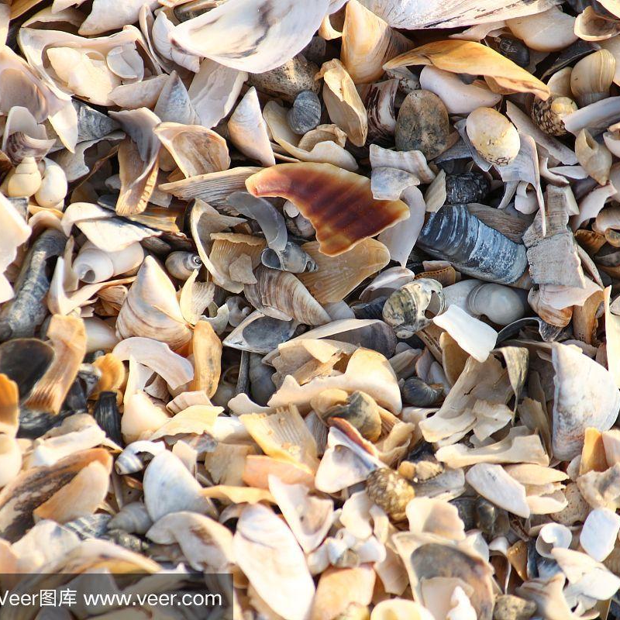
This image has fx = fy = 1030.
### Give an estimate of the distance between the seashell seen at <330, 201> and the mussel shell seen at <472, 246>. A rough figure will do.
1 inch

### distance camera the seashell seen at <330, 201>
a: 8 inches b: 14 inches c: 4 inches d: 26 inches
a: 8 inches

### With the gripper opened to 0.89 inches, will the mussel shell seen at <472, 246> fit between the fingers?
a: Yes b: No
a: Yes

